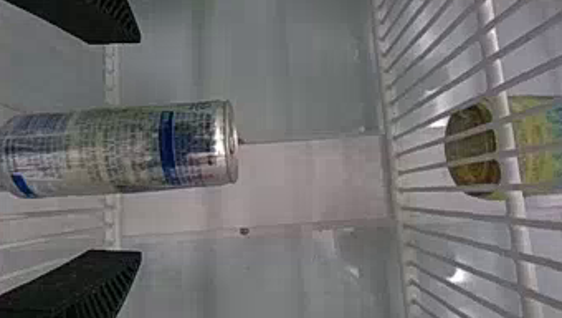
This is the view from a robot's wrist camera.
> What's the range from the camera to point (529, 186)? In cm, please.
17.0 cm
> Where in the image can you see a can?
(83, 149)
